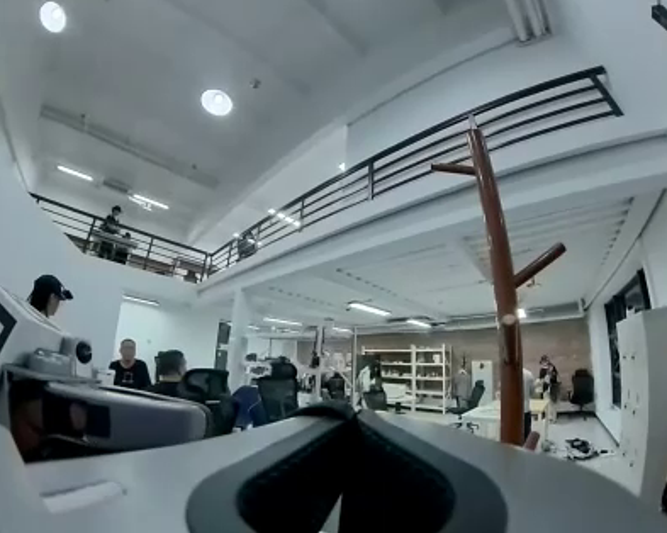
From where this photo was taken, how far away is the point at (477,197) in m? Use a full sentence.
From where the picture was taken, the point at (477,197) is about 1.86 m away.
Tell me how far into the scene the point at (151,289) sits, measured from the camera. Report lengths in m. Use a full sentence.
The image puts the point at (151,289) at a depth of 5.05 m.
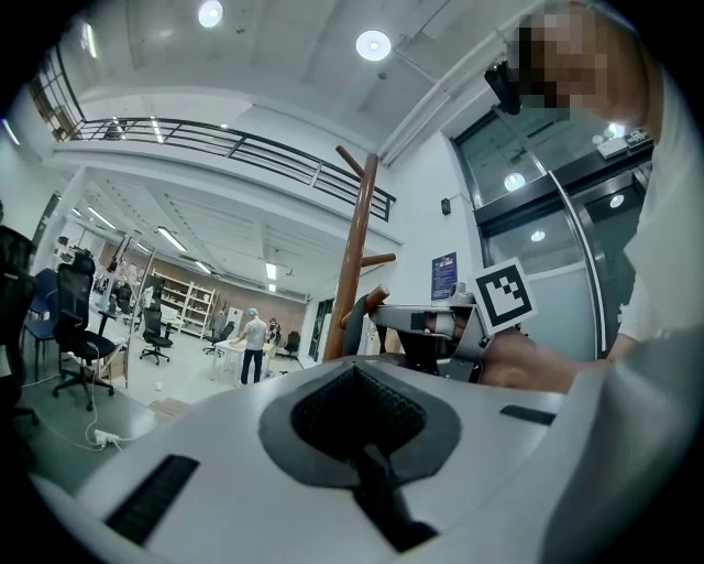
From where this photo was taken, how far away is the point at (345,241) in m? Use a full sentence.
From where the picture was taken, the point at (345,241) is about 2.09 m away.
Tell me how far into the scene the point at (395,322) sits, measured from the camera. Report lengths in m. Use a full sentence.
The image puts the point at (395,322) at a depth of 0.19 m.
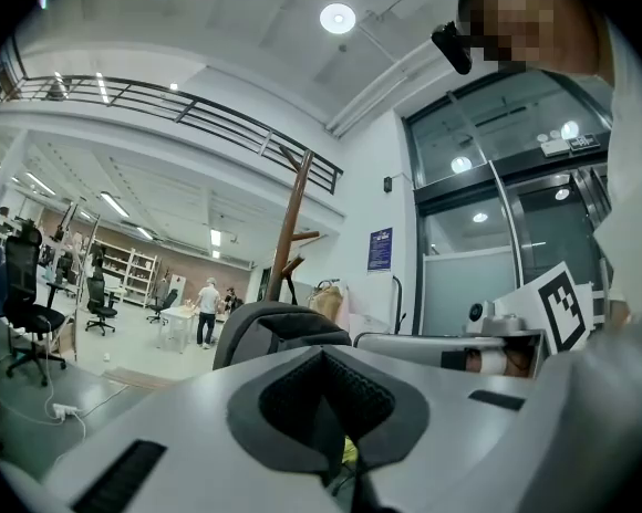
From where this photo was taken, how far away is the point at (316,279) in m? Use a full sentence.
From where the picture was taken, the point at (316,279) is about 2.69 m away.
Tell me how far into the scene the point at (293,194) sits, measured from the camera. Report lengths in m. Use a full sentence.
The image puts the point at (293,194) at a depth of 0.46 m.
